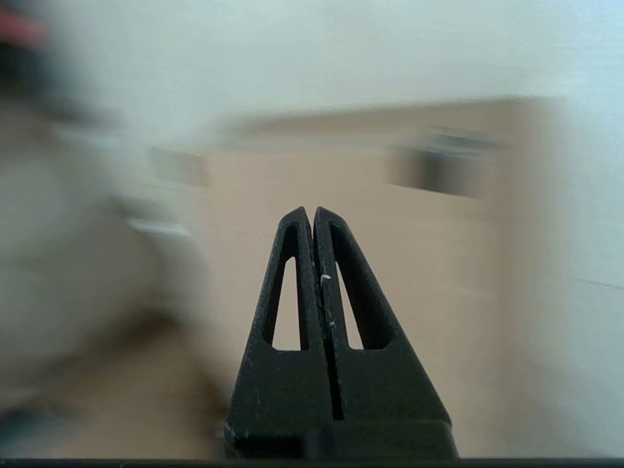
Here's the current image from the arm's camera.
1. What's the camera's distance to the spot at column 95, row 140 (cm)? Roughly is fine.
around 84 cm
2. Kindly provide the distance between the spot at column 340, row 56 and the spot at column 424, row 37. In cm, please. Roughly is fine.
around 8 cm
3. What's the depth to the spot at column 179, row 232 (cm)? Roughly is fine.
around 79 cm
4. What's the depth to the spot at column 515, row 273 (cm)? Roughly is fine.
around 39 cm
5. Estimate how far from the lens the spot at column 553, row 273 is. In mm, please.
around 370 mm
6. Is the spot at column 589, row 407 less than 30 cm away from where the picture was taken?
nope
